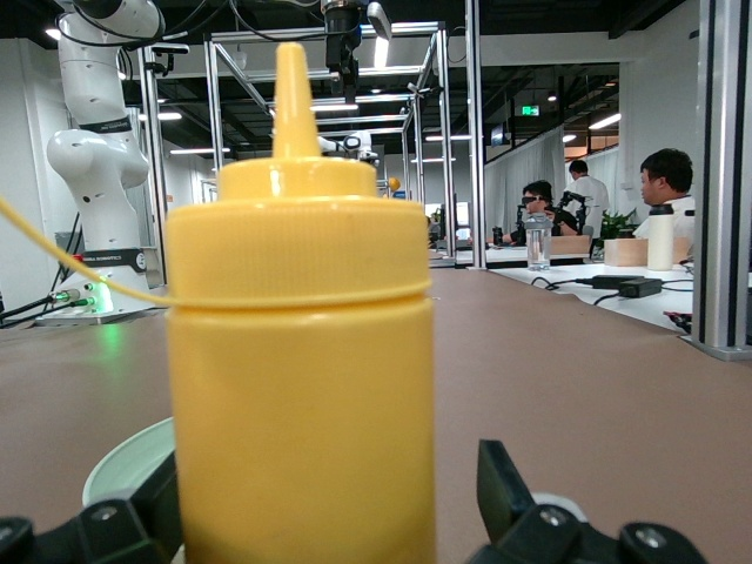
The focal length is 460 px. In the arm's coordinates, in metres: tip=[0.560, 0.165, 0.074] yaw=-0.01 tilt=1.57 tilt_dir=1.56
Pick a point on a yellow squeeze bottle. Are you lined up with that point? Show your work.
Yellow squeeze bottle: pixel (301, 351)
Spot straight below the gripper: below the image
Offset right in the image: about -0.001 m
Offset up in the image: about -0.071 m, ignoring height (the point only appears above the landing spot because of the viewpoint)
Image right, in the arm's axes = (cos(yaw), sin(yaw)) = (cos(-0.01), sin(-0.01)) = (1.000, -0.010)
Image up, in the arm's axes = (-sin(yaw), cos(yaw)) = (0.010, 1.000)
Move = offset right * image right + offset up * image up = -0.001 * (1.000, -0.010) + (-0.071) * (0.010, 1.000) = (-0.002, -0.071) m
New position = tip + move = (0.560, 0.165) + (-0.002, -0.071) = (0.558, 0.094) m
Length of the move = sqrt((-0.002)^2 + (-0.071)^2) = 0.071 m
Lined up (within 0.02 m)? 0.071 >= 0.02, so no
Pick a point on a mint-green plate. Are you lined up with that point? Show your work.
Mint-green plate: pixel (123, 464)
Spot straight below the gripper: below the image
Offset right in the image: about -0.151 m
Offset up in the image: about 0.112 m
Image right, in the arm's axes = (cos(yaw), sin(yaw)) = (cos(-0.01), sin(-0.01)) = (1.000, -0.010)
Image up, in the arm's axes = (-sin(yaw), cos(yaw)) = (0.010, 1.000)
Move = offset right * image right + offset up * image up = -0.151 * (1.000, -0.010) + 0.112 * (0.010, 1.000) = (-0.150, 0.114) m
New position = tip + move = (0.560, 0.165) + (-0.150, 0.114) = (0.410, 0.279) m
Length of the move = sqrt((-0.150)^2 + 0.114^2) = 0.188 m
Lined up (within 0.02 m)? 0.188 >= 0.02, so no
